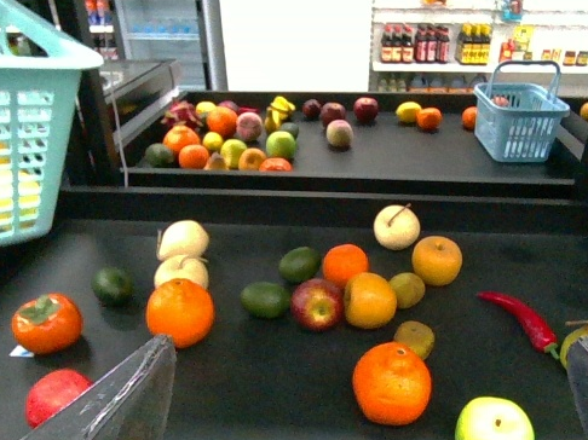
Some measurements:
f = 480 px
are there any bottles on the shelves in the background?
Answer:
yes, there are bottles on the shelves at the back.
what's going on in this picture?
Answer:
a gripper is reaching over a dark counter scattered with fruit and a red chili, with baskets, more fruit and shelves of bottles in a shop-like setting behind.
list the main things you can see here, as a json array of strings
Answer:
["persimmon", "oranges", "apples", "pears", "red chili pepper", "small blue basket", "mint green basket", "bottles", "shelves", "black counter"]
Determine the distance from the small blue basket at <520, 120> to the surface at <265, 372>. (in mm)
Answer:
1097 mm
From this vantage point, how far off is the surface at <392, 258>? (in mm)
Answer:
929 mm
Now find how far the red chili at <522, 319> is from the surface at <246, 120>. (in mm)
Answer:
1140 mm
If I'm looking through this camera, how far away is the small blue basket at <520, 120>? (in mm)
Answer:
1355 mm
